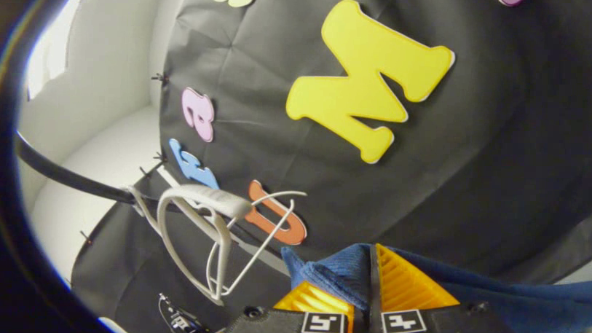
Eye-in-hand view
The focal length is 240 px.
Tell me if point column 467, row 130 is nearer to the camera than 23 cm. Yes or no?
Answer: no
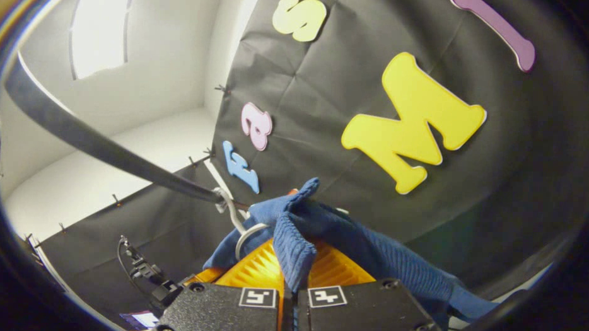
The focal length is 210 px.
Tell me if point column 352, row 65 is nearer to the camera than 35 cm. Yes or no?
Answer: no
